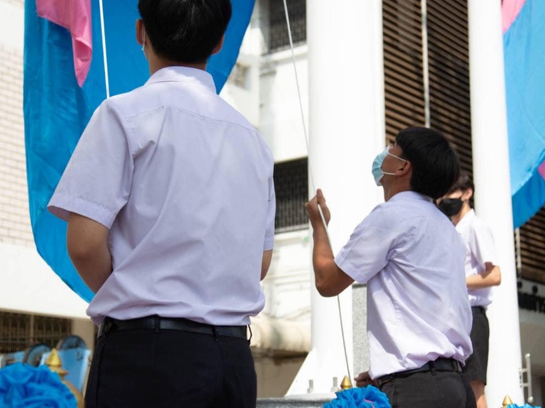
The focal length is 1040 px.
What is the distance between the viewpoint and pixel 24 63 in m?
5.47

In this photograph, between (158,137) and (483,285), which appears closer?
(158,137)

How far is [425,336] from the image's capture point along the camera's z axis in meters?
3.17

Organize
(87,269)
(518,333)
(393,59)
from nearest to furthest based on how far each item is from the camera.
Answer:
(87,269) → (518,333) → (393,59)

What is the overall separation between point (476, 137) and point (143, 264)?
6.93 meters

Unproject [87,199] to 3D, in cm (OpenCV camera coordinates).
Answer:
(-39, -1, 215)

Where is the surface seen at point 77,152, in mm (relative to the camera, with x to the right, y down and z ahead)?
(-414, -109, 2200)

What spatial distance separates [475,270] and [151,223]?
127 inches

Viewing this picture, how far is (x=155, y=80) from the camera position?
7.71 feet

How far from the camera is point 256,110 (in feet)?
51.8

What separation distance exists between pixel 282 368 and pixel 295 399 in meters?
9.43

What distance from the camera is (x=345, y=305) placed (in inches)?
240

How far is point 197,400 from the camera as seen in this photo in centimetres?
214

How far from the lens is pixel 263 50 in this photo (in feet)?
53.2

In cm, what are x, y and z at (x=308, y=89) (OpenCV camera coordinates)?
(23, -74, 669)

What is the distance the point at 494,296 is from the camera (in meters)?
8.52

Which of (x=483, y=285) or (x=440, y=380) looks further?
(x=483, y=285)

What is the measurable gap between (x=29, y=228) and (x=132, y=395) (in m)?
10.6

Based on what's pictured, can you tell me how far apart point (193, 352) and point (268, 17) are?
14617mm

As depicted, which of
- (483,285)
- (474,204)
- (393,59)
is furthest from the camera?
(393,59)

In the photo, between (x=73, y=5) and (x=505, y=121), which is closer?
(x=73, y=5)

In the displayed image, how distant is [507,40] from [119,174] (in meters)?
7.40

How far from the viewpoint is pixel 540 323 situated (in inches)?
620
